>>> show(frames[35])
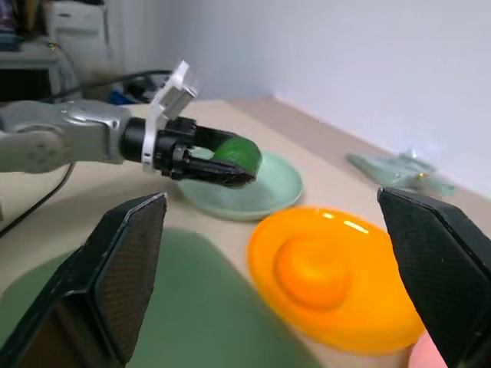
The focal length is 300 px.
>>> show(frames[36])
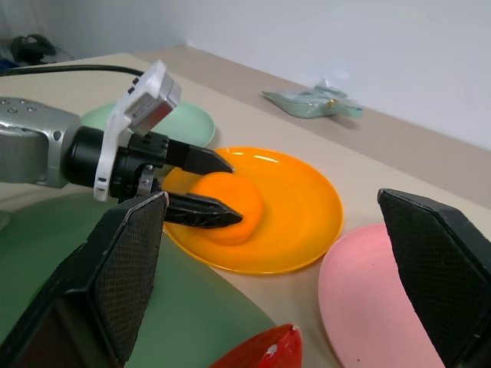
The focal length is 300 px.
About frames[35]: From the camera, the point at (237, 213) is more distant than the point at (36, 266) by 3.7 inches.
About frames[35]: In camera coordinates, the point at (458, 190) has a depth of 21.7 inches.
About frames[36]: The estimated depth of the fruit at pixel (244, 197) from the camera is 11.5 inches.
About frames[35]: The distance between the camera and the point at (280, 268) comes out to 11.8 inches.
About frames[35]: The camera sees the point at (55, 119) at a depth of 11.3 inches.
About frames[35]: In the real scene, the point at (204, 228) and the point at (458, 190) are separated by 18.9 inches, point to point.
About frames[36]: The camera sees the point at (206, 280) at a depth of 10.1 inches.
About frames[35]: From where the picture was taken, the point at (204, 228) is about 14.7 inches away.
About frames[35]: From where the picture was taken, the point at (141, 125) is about 12.8 inches away.
